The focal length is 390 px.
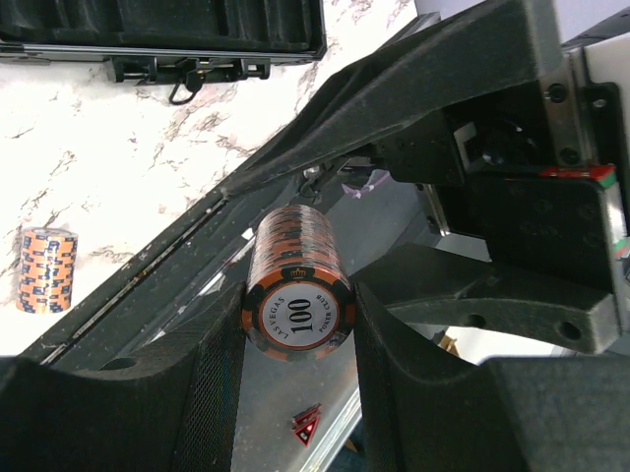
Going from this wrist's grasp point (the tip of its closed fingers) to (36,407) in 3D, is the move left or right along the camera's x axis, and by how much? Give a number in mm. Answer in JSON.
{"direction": "left", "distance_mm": 23}

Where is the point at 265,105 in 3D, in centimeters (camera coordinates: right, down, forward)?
(-6.6, -16.8, 47.8)

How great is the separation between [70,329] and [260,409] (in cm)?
32.0

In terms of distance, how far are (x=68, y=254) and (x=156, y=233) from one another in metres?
0.100

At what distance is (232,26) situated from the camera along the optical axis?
382 millimetres

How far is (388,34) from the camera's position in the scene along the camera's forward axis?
61.0 centimetres

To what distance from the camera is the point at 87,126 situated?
1.140 feet

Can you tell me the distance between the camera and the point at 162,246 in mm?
431

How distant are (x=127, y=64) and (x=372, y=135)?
0.266 m

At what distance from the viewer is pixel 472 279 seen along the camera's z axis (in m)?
0.154

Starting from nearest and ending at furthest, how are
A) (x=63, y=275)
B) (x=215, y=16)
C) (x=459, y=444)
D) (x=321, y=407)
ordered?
(x=459, y=444)
(x=63, y=275)
(x=215, y=16)
(x=321, y=407)

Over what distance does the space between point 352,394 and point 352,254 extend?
0.310 meters

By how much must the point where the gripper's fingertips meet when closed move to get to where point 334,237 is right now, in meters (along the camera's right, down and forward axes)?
(0.014, -0.020, 0.024)

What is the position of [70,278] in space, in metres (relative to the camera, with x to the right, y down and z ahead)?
(-0.219, 0.034, 0.338)

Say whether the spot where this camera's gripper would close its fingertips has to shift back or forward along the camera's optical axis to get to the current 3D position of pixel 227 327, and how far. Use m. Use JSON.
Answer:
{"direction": "back", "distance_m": 0.039}

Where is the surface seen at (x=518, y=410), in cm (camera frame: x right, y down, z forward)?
(1.9, 1.6, 3.6)

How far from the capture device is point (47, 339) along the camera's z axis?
0.368m

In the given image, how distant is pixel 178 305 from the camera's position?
18.03 inches

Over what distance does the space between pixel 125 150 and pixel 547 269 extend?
0.374 m

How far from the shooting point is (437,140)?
0.155 m

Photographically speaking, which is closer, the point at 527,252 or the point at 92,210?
the point at 527,252

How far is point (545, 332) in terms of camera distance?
13.6 cm

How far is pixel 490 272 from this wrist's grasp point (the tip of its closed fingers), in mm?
77

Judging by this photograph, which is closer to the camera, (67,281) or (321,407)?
(67,281)

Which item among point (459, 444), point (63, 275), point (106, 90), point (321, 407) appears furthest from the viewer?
point (321, 407)

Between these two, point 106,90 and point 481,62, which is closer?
point 481,62

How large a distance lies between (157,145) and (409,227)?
508 mm
